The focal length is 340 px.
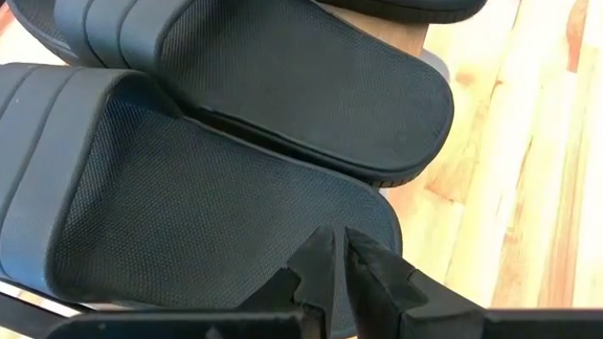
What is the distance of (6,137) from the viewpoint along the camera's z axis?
0.127 meters

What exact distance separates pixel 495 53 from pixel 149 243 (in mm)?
412

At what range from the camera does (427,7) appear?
19.7 centimetres

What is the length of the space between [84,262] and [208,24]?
117 millimetres

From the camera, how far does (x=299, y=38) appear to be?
0.177 meters

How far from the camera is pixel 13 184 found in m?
0.124

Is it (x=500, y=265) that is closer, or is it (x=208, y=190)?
(x=208, y=190)

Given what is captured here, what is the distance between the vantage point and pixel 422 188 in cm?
33.4

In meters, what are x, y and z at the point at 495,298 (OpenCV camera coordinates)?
(0.181, 0.121, 0.306)

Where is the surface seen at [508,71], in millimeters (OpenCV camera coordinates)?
(235, -111, 381)

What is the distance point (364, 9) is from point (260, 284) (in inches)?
6.69

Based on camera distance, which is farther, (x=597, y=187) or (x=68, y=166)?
(x=597, y=187)

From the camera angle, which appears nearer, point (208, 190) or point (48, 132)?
point (48, 132)

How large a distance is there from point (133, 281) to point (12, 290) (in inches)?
1.76

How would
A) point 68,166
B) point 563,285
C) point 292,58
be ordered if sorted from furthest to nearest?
point 563,285
point 292,58
point 68,166

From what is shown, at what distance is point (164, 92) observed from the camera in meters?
0.153

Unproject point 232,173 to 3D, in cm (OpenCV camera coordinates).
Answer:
(-3.1, 0.2, 15.6)

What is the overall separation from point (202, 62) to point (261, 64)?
1.09 inches

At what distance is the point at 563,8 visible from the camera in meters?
0.412

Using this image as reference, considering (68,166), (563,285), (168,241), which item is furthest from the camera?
(563,285)

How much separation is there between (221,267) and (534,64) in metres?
0.420

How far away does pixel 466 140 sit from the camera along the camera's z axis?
1.157 ft

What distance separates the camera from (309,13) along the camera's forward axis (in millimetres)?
182
